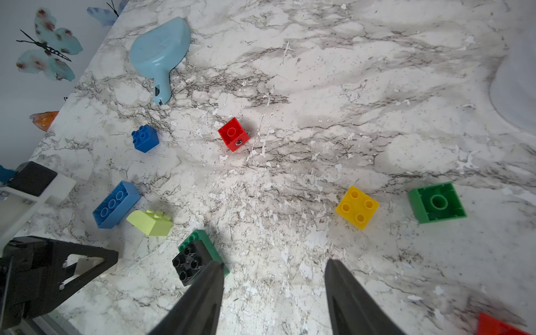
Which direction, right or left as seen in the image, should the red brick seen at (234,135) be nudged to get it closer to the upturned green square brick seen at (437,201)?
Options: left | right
right
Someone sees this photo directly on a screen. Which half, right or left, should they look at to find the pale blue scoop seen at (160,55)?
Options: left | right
left
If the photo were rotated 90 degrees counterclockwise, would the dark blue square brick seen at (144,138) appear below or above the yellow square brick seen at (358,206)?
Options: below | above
below
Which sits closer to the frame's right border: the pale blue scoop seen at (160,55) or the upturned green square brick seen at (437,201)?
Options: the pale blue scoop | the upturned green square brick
the upturned green square brick
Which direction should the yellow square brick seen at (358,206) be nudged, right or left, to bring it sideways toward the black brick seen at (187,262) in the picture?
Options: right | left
left
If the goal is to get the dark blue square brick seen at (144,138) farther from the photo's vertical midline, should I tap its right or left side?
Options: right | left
right
